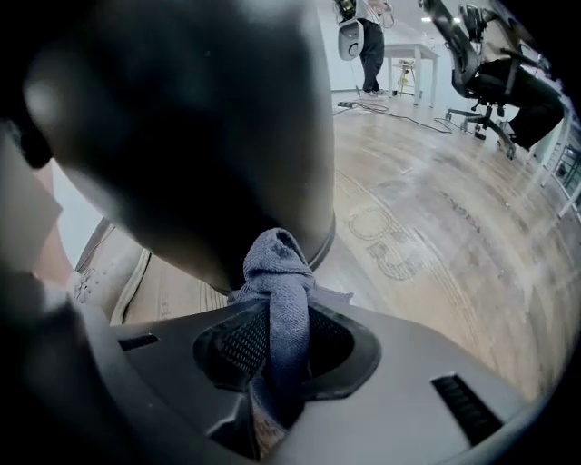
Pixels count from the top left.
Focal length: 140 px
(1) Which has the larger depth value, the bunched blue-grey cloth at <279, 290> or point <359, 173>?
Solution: point <359, 173>
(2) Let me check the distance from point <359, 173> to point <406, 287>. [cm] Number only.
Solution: 21.4
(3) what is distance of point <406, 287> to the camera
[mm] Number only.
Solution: 112
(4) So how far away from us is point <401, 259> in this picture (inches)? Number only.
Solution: 5.1
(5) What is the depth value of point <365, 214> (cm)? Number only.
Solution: 17.8
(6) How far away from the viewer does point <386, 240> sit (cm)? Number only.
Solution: 14.9
